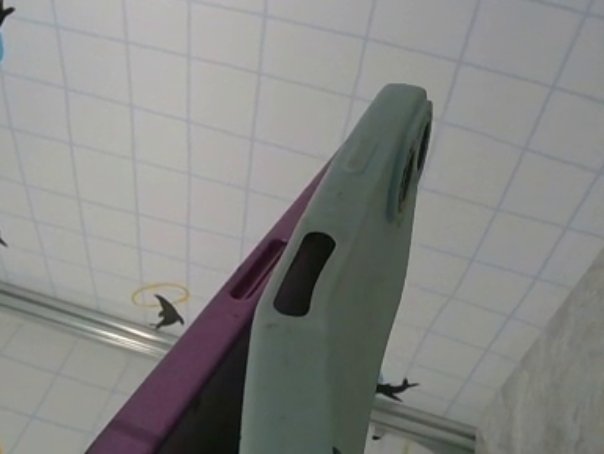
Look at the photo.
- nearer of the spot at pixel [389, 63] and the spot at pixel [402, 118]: The spot at pixel [402, 118].
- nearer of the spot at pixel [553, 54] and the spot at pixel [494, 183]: The spot at pixel [553, 54].
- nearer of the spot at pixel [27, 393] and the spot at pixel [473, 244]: The spot at pixel [473, 244].
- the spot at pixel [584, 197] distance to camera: 60 centimetres.
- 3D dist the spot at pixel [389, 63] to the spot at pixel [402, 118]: 43 centimetres.
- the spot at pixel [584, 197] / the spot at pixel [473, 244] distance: 12 centimetres.
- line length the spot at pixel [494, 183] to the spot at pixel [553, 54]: 14 centimetres.
